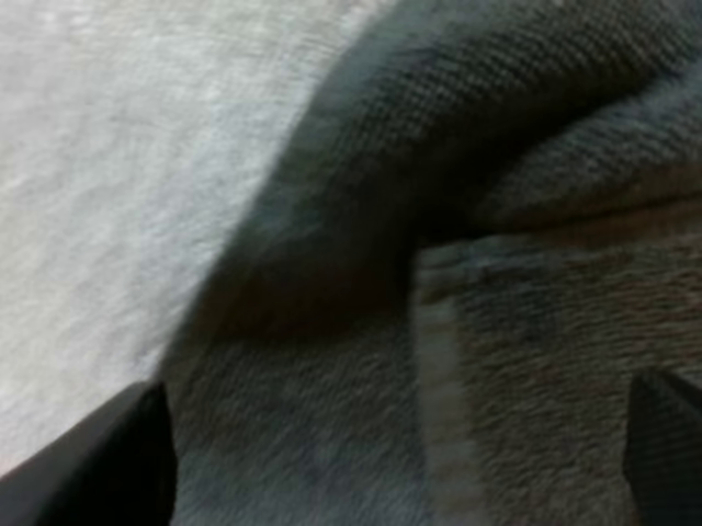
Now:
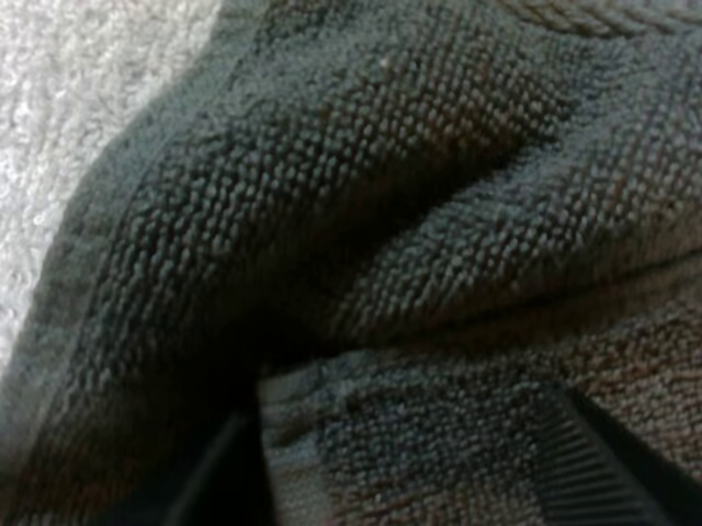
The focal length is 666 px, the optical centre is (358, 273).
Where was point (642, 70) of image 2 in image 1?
out of view
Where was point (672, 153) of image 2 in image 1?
out of view
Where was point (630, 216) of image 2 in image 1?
out of view
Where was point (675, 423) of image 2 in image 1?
out of view
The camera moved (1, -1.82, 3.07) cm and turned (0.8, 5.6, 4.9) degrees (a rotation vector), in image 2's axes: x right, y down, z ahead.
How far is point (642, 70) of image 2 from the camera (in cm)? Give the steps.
In image 1: out of view, so can't triangulate
Depth by eye ≈ 11.3 cm
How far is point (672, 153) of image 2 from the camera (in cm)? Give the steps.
In image 1: out of view, so can't triangulate
Depth by eye ≈ 11.0 cm
